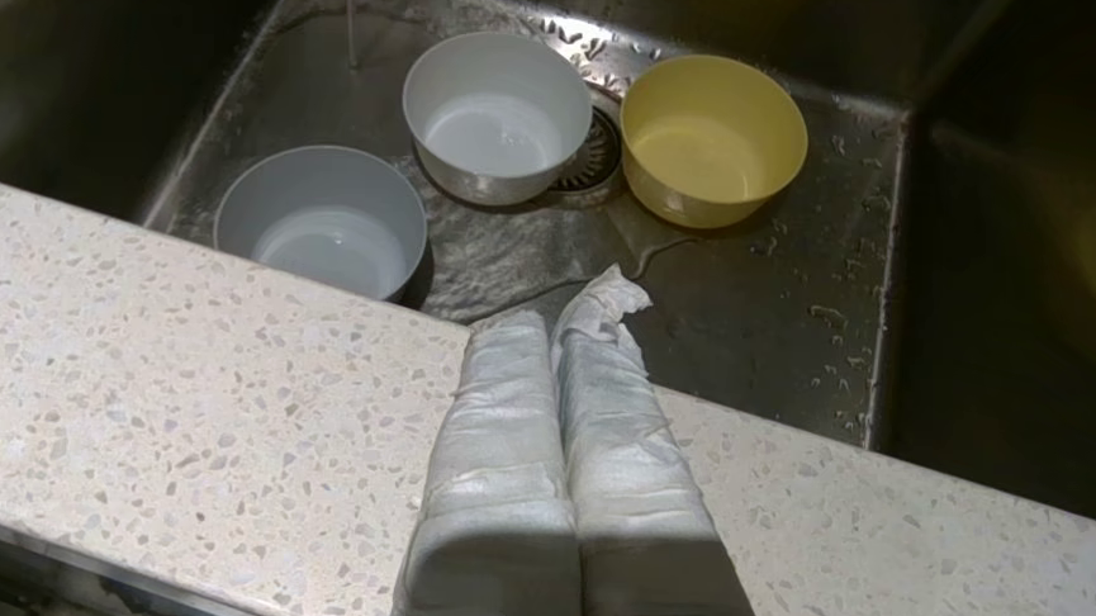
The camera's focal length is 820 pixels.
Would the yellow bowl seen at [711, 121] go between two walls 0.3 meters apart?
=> yes
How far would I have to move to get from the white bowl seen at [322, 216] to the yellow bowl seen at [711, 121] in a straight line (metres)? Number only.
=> 0.271
